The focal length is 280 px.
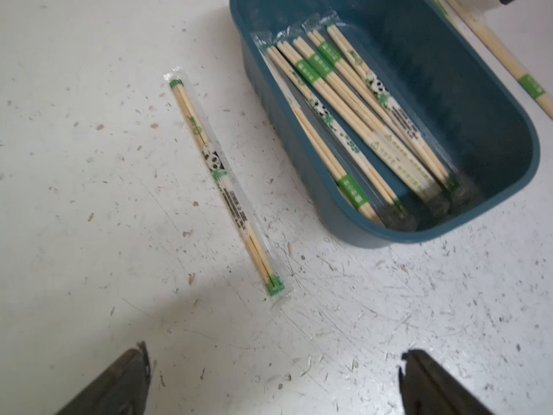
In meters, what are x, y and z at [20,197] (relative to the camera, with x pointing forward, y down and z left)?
(0.217, -0.007, 0.196)

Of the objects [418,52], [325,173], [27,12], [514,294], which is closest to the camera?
[325,173]

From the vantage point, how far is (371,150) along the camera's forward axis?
0.840ft

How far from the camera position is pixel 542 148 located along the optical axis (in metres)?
0.277

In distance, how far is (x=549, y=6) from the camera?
14.04 inches

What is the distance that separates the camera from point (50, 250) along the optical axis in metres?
0.206

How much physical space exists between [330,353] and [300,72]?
0.760ft

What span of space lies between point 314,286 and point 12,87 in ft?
1.014

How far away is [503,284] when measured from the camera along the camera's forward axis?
0.226 m

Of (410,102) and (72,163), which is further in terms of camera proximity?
(410,102)

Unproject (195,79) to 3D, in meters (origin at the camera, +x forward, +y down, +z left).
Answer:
(0.270, -0.115, 0.077)

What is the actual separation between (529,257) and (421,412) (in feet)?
0.743

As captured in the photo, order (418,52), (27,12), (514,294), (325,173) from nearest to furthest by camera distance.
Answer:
(325,173), (514,294), (418,52), (27,12)

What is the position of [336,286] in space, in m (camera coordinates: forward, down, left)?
(0.215, 0.055, -0.045)

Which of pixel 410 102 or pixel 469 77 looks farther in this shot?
pixel 410 102

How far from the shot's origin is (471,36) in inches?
12.82

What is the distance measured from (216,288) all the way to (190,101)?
0.161 metres

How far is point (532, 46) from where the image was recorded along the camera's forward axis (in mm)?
327

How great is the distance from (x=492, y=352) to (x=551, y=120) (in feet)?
0.778

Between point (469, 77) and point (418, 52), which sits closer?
point (469, 77)

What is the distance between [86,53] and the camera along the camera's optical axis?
270 millimetres

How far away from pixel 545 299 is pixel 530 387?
0.212ft

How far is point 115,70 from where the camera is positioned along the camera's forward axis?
26.6cm
